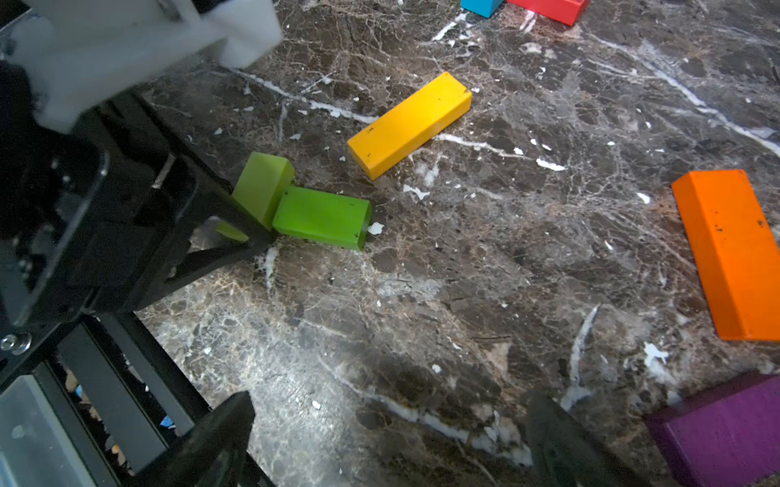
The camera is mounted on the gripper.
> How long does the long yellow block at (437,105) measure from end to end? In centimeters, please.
9.2
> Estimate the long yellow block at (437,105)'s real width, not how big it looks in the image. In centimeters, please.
3.2
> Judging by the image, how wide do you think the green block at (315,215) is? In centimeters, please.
3.1
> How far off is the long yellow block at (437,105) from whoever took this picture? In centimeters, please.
19.3
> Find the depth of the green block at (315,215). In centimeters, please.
17.7
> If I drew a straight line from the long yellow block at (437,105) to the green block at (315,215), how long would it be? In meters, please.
0.112
